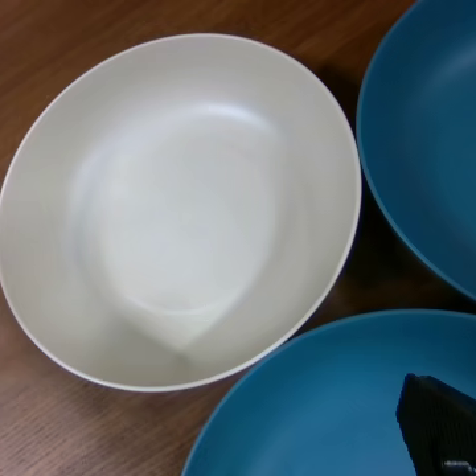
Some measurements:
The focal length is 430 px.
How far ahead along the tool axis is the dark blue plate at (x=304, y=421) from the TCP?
~7.9 centimeters.

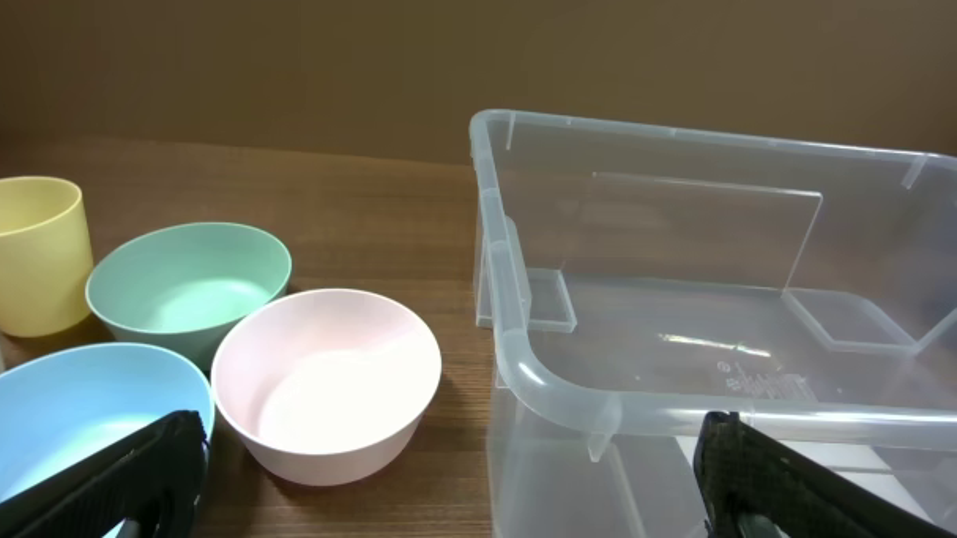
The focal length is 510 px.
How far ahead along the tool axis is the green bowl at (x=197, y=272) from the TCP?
~26.0 centimeters.

